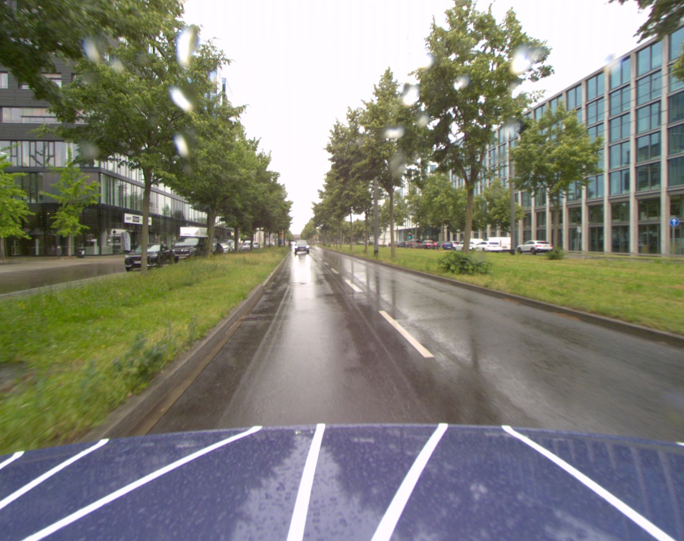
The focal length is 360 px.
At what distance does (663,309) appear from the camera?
9028mm

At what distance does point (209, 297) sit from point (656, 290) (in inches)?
547

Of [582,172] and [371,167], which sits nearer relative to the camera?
[371,167]

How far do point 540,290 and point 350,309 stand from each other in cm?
680

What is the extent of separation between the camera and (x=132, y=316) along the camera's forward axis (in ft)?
23.7

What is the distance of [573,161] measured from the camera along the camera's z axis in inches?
873

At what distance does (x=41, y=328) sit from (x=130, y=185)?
39.5 meters

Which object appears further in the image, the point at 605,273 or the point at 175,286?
the point at 605,273

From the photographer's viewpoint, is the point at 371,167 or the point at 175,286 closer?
the point at 175,286

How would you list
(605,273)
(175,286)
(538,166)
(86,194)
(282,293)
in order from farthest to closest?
(86,194), (538,166), (605,273), (282,293), (175,286)

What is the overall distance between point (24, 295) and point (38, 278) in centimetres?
70

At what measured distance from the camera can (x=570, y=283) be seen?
567 inches

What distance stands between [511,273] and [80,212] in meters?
33.4

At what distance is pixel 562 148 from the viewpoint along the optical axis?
23385 mm

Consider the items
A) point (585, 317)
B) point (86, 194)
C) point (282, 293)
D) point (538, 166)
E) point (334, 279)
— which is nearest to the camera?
point (585, 317)

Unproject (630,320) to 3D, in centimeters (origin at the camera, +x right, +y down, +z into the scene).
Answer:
(562, 94, 757)

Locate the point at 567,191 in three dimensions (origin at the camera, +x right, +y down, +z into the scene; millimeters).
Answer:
(13717, -4922, 22870)

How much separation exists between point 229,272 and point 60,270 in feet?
39.9

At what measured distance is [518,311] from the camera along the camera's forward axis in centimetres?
858

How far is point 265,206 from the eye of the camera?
32.3 m

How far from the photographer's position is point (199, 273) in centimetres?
1485

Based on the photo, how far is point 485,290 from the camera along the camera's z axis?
1163 centimetres

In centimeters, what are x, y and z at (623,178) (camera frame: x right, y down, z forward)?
(3555, -1185, 4754)
